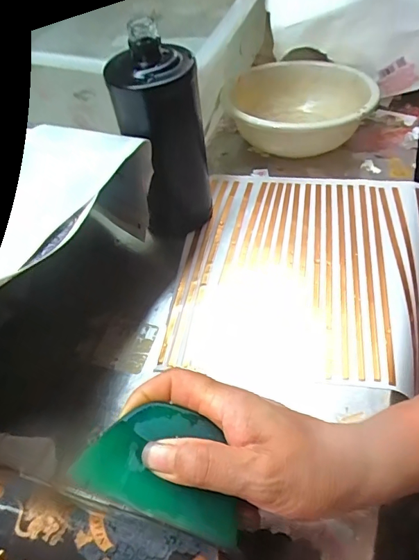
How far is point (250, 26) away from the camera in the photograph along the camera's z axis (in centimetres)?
64.7

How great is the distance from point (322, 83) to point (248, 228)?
0.294m

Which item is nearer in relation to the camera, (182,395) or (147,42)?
(182,395)

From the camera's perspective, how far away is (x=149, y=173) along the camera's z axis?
0.393 metres

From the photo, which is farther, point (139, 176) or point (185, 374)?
point (139, 176)

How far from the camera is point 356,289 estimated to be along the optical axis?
0.403m

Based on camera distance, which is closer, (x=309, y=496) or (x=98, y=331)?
(x=309, y=496)

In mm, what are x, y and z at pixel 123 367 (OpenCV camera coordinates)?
(-76, 78, 383)

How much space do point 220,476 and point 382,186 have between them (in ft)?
1.345

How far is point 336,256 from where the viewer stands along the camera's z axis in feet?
1.440

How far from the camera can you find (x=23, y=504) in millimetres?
180

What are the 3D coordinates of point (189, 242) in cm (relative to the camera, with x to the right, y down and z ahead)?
(-2.1, -4.0, 46.0)

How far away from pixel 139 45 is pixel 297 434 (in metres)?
0.309

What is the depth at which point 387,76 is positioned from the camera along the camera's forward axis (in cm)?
57.7

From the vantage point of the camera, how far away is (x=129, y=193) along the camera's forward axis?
1.395 feet

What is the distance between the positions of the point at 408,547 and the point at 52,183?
0.432m

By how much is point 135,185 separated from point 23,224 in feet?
0.352

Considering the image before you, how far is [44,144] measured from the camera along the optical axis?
15.37 inches

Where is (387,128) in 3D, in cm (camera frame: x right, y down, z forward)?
(24.2, -20.6, 58.7)

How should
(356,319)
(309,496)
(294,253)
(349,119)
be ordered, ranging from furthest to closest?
(349,119) → (294,253) → (356,319) → (309,496)

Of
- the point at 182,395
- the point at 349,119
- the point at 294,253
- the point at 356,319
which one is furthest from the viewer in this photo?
the point at 349,119

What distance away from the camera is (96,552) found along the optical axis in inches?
6.82

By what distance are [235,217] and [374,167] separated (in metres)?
0.194
